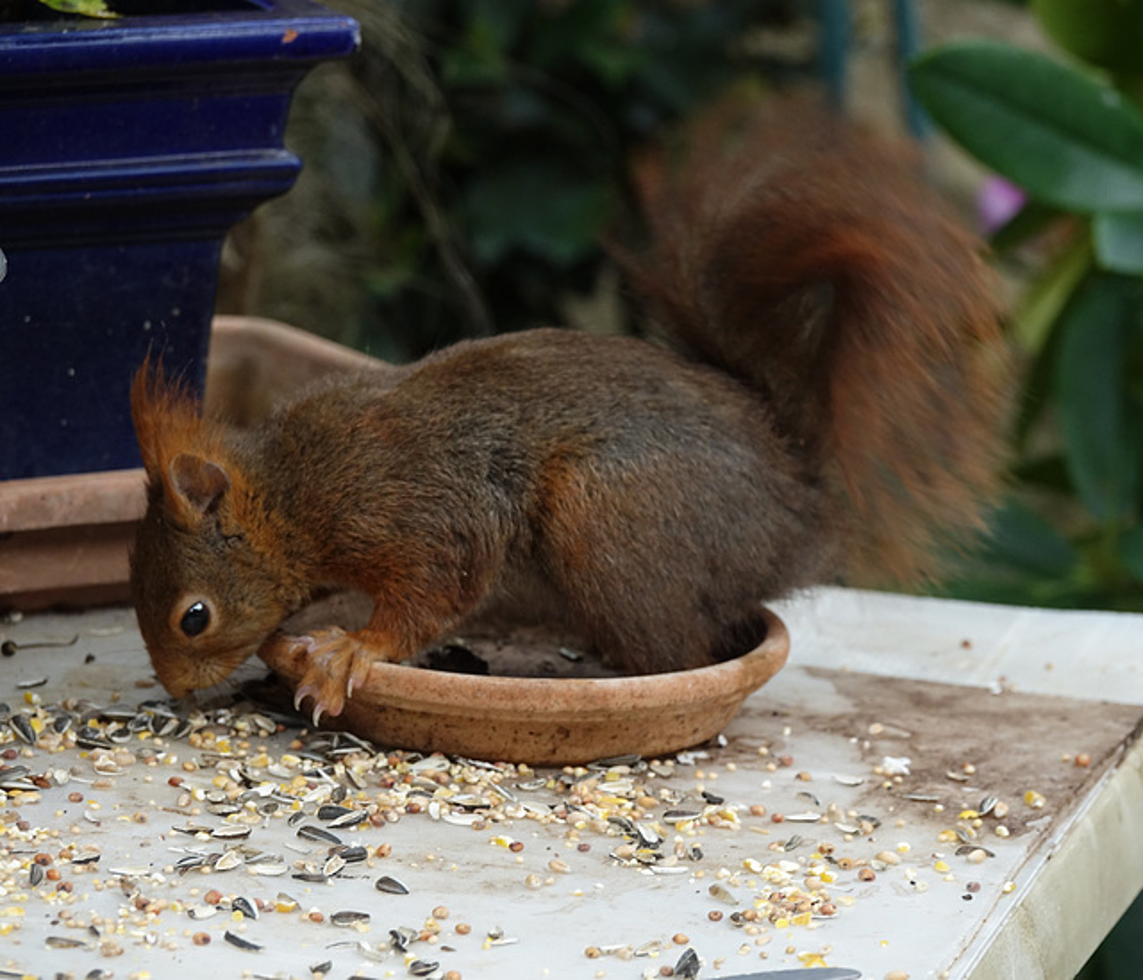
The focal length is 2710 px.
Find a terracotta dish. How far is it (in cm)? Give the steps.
Position in the image: (547, 707)
Endpoints: (275, 672), (779, 668)
Apparent size = √((779 - 275)² + (672 - 668)²) = 504 px
Physical size ≈ 13.2 cm
Distance from the camera = focal length · physical size / apparent size = 2710 · 13.2 / 504 = 71.0 cm
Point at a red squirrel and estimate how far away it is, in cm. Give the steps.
Position in the image: (609, 440)
Endpoints: (138, 604), (995, 311)
Apparent size = √((995 - 138)² + (604 - 311)²) = 906 px
Physical size ≈ 24.6 cm
Distance from the camera = focal length · physical size / apparent size = 2710 · 24.6 / 906 = 73.6 cm
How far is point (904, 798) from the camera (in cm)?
71.1
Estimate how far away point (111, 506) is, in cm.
78.4
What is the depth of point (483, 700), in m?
0.696
